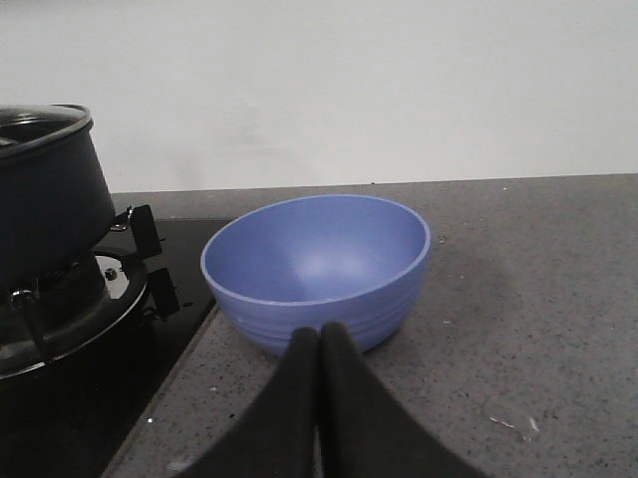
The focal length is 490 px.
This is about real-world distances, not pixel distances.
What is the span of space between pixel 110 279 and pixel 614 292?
1.318 feet

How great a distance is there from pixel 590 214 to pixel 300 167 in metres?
0.323

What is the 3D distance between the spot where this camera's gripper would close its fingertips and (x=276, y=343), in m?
0.160

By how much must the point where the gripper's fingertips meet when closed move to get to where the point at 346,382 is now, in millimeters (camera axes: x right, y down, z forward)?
(3, -5, -32)

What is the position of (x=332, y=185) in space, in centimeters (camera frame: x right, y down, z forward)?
(1.2, -5.4, 61.1)

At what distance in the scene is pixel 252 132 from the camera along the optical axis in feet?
1.968

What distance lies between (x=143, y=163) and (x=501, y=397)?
0.530 meters

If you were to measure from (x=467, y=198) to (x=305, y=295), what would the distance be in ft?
0.785

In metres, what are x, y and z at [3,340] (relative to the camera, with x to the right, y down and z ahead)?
(-0.228, 0.080, 0.352)

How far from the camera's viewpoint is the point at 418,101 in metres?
0.549

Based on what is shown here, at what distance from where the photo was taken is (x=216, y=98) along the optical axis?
0.586m

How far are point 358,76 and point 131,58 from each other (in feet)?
0.886

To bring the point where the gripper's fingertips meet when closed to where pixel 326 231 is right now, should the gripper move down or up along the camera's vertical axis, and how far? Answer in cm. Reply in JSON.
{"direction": "up", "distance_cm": 3.0}

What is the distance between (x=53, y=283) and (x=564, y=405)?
0.349m

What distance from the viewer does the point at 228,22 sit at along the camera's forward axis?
21.44 inches

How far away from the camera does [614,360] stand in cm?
29.6

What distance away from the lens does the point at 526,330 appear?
328 mm

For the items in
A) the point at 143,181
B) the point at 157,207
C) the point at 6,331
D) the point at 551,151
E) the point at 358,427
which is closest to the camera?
the point at 358,427

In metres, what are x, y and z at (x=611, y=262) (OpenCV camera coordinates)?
(0.228, 0.027, 0.389)

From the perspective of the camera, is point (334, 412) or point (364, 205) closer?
point (334, 412)

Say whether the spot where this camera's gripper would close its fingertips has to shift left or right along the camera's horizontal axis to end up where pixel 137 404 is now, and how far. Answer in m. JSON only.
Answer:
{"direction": "left", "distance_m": 0.116}

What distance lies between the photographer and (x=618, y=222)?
0.445 metres

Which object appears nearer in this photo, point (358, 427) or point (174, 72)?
point (358, 427)

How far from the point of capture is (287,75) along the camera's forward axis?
0.560 metres

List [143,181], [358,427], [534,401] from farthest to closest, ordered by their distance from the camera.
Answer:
[143,181] → [534,401] → [358,427]

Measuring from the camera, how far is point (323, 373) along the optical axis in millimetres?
90

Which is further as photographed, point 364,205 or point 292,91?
point 292,91
